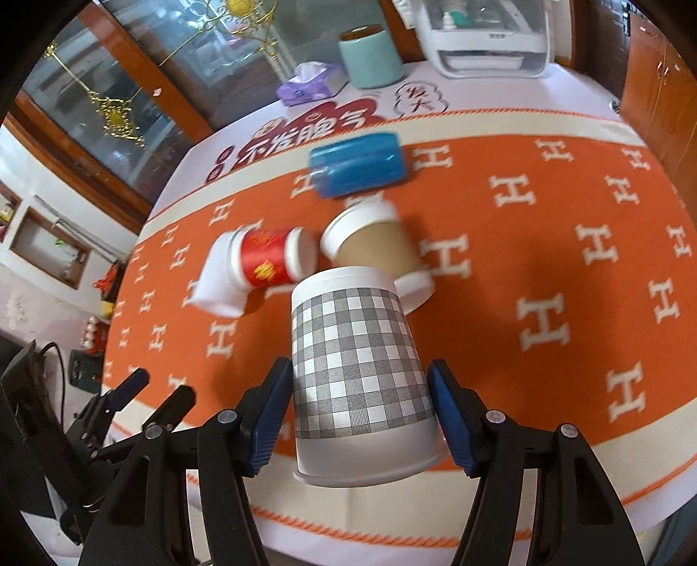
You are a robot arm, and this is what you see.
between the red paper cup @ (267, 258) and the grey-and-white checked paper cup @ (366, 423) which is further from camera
the red paper cup
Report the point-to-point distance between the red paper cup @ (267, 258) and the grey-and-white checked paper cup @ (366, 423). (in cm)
roughly 20.0 cm
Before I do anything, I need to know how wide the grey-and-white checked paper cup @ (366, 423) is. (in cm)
roughly 5.3 cm
